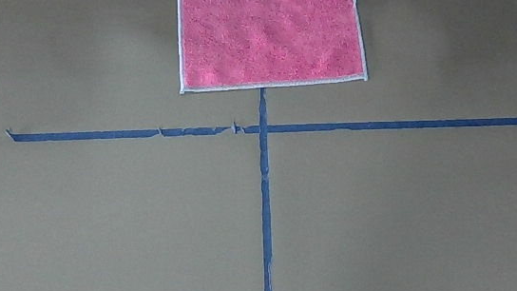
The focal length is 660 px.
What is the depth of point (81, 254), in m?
0.767
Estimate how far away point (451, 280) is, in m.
0.773
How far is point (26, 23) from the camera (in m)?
0.882
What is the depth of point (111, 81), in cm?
85.1
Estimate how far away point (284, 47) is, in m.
0.880
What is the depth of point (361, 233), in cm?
78.9
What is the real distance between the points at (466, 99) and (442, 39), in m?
0.090
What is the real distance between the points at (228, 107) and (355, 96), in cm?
16.6
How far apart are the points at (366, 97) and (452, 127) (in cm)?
11.8
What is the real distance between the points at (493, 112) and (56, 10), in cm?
59.8
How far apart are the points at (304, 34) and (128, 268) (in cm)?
36.4
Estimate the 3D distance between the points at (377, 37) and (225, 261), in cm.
34.8
